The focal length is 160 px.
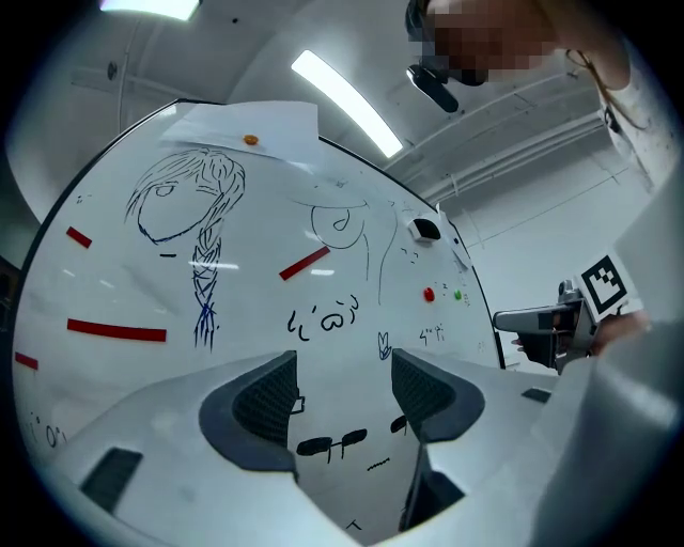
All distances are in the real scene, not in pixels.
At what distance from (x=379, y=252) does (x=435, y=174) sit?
8.530ft

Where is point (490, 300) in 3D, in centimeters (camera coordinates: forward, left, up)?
(157.1, -177.9, -34.4)

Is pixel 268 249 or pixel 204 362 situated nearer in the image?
pixel 204 362

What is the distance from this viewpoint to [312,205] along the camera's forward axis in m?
0.243

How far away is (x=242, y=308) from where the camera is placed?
13.7 centimetres

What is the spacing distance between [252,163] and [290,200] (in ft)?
0.321

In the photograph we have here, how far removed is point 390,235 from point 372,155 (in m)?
1.880

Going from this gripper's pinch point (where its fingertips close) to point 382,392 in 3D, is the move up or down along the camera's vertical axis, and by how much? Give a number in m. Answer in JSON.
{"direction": "down", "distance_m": 0.097}

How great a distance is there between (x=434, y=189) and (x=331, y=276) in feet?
7.534

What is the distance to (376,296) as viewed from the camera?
23.5cm

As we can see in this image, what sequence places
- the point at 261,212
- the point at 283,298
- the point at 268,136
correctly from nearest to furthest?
1. the point at 283,298
2. the point at 261,212
3. the point at 268,136

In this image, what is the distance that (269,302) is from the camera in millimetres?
153

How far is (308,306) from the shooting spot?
17.4 centimetres

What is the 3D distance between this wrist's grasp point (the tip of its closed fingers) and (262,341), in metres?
0.089

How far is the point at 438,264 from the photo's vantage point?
41.2 cm

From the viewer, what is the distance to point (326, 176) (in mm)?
299

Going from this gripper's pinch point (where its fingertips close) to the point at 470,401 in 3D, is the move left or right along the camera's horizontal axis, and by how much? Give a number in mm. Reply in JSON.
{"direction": "right", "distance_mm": 34}

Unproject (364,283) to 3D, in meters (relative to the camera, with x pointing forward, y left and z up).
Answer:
(0.233, -0.029, -0.016)

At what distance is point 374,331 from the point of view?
207 mm

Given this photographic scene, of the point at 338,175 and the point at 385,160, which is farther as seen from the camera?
the point at 385,160

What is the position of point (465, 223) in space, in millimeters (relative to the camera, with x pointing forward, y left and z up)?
(1974, -1751, 713)

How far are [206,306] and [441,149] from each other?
2.939 m

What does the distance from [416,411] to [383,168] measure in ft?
7.260

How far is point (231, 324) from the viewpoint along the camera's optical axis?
0.126 m

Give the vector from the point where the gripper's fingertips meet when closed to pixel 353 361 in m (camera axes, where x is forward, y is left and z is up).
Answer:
(0.063, -0.002, -0.050)

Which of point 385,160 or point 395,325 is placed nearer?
point 395,325

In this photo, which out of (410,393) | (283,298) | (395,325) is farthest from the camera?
(395,325)
